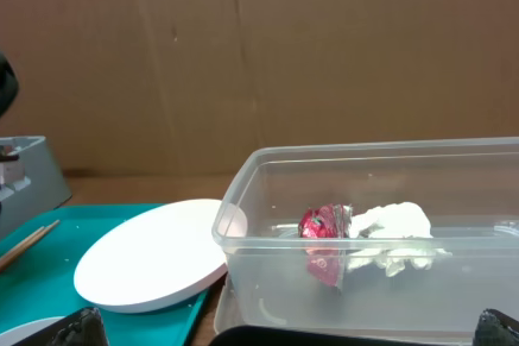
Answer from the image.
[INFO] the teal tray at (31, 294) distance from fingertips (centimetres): 42.2
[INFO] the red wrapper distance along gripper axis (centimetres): 28.2
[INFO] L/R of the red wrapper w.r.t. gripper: right
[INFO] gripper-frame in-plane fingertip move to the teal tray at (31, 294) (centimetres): left by 27.5; down by 20.1
